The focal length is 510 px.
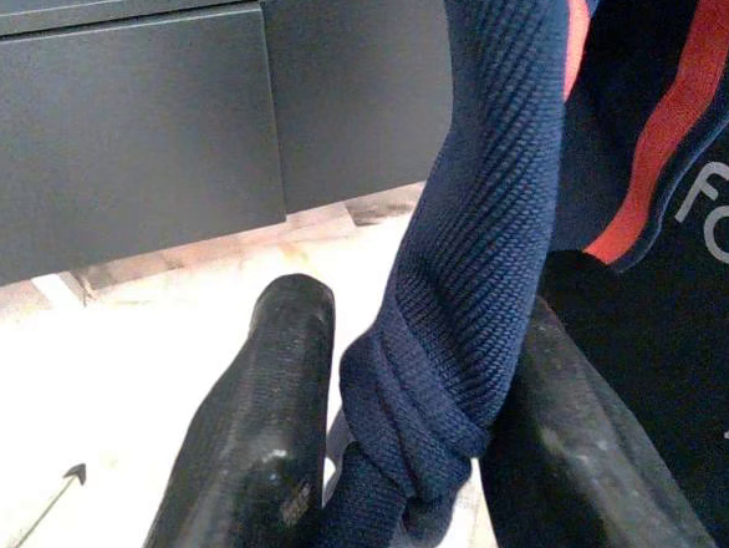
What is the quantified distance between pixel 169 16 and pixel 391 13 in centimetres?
21.0

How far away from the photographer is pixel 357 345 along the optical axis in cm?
7.5

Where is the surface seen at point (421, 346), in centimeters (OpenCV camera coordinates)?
(0.7, 0.9, 6.6)

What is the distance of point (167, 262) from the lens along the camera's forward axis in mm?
934

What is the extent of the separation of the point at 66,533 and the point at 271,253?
53.6cm

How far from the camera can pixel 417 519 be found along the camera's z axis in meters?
0.074

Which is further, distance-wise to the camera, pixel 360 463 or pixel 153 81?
pixel 153 81

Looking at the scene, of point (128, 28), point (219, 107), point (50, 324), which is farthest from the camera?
point (50, 324)

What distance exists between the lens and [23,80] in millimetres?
440

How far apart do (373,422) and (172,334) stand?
87.0 cm

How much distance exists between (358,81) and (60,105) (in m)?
0.297

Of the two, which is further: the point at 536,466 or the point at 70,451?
the point at 70,451

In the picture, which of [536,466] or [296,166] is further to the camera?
[296,166]

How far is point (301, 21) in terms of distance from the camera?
478 millimetres

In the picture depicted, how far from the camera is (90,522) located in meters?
0.716

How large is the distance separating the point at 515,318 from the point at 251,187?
1.988 ft

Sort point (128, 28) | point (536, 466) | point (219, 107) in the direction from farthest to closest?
1. point (219, 107)
2. point (128, 28)
3. point (536, 466)

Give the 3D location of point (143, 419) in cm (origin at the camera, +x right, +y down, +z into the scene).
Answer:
(-34.9, 22.9, 79.5)

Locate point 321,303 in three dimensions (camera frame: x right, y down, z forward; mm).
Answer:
(-7, 5, 78)

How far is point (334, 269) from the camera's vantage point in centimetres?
95.0

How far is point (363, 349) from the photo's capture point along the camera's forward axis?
7.3cm

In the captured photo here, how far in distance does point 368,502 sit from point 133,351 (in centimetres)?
88.1

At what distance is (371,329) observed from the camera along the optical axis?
74 millimetres
